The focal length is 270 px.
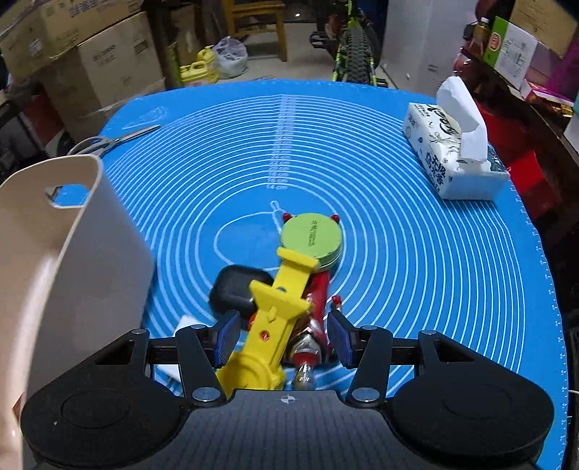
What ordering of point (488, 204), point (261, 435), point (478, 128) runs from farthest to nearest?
point (488, 204), point (478, 128), point (261, 435)

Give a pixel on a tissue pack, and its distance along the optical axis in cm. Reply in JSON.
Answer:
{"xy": [456, 148], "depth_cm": 23.8}

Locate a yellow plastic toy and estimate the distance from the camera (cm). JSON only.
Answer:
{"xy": [275, 318], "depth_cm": 16.9}

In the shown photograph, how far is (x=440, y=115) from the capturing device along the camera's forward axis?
26.9 cm

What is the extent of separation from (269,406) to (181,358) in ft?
0.111

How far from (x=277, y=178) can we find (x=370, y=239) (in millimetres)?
119

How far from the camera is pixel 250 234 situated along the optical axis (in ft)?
0.819

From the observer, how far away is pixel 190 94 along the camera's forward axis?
40.6cm

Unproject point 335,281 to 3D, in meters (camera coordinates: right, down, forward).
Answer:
(0.038, 0.022, 0.224)

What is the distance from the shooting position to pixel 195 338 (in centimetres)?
8.7

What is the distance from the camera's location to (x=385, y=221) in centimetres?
25.4

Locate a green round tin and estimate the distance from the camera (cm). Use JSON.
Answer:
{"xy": [312, 237], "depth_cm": 20.5}

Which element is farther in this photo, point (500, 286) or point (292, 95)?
point (292, 95)

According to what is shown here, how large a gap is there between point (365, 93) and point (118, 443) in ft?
1.622

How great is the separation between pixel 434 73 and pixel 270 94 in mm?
1119

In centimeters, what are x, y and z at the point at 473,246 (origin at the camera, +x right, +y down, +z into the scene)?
(19.3, -1.0, 23.7)

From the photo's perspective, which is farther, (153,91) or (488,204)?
(153,91)

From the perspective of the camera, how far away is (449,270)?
0.224m

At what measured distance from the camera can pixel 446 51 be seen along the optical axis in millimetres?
823

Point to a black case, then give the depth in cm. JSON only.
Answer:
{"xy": [237, 287], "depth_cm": 19.7}

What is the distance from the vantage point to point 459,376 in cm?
5.6

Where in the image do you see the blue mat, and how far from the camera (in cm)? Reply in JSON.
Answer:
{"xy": [380, 163], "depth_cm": 29.5}
